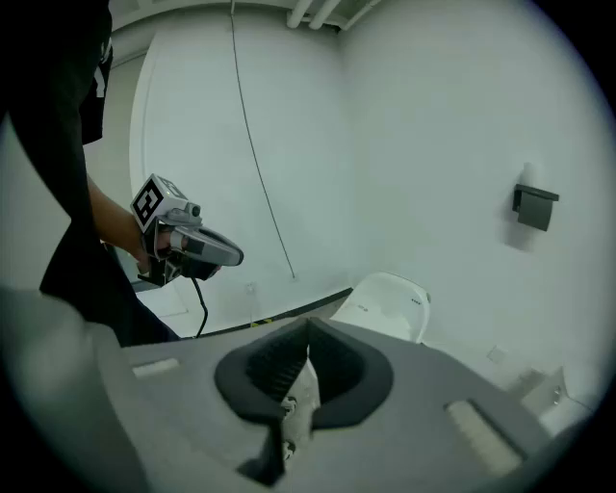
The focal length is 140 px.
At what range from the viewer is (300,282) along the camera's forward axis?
47.34 inches

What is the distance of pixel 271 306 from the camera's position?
3.733ft

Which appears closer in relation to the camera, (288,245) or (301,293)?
(288,245)

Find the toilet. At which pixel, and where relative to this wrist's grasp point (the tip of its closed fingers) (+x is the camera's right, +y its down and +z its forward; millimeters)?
(385, 302), offset (409, 246, 570)

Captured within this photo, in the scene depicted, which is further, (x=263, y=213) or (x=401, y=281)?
(x=263, y=213)

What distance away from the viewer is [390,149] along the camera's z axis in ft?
2.534

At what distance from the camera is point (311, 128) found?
2.975ft

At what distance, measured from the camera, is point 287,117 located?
824mm

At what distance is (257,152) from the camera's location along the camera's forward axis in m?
0.824

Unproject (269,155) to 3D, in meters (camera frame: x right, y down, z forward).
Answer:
(-0.260, -0.597, 0.858)

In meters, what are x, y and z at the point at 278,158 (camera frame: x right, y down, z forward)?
(-0.200, -0.589, 0.888)

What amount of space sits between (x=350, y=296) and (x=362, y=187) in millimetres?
835

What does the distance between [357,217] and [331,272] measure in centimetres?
54.3

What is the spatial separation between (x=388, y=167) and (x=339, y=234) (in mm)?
650

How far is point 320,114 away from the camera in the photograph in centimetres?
89.5

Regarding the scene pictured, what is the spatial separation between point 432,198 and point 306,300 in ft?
3.983

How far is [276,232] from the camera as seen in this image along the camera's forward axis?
101.6 centimetres

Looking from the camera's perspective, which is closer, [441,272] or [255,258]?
[441,272]
